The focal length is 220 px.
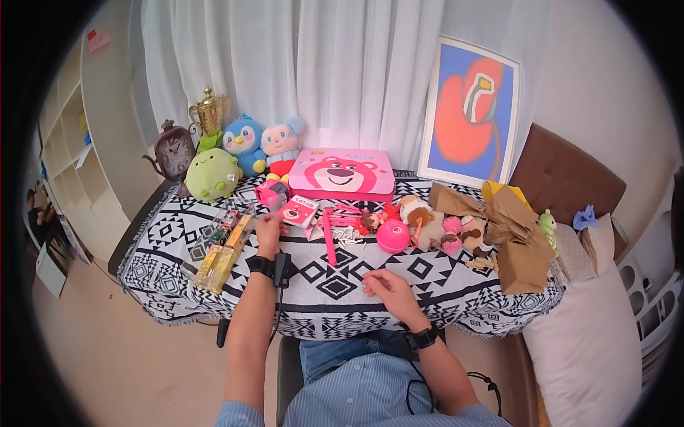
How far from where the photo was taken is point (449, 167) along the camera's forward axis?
73.8cm

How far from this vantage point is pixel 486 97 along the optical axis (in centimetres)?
59.5

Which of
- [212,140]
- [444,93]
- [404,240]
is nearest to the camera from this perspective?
[404,240]

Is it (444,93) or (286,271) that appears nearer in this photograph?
(286,271)

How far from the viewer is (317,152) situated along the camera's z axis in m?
0.723

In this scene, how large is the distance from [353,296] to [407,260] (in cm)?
16.2

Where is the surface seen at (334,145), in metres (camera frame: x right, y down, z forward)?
(-0.080, -0.277, 0.756)

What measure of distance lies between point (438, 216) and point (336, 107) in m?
0.470

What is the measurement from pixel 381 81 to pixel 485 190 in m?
0.527

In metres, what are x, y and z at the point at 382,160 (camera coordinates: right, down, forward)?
(0.088, -0.206, 0.711)

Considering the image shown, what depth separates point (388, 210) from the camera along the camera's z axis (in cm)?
57.6

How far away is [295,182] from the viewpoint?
59.9 centimetres

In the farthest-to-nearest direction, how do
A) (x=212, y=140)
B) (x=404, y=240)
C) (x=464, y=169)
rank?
(x=464, y=169) > (x=212, y=140) > (x=404, y=240)

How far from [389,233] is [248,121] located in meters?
0.591

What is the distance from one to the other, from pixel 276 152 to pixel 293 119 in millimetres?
129

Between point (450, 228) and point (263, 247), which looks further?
point (450, 228)

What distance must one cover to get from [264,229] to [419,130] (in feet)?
1.989

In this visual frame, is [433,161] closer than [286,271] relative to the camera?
No

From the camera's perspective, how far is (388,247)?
20.24 inches

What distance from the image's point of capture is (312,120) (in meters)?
0.679

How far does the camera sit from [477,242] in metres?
0.510

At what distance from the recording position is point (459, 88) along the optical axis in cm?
61.0

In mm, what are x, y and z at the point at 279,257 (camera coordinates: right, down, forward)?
(-153, 70, 412)
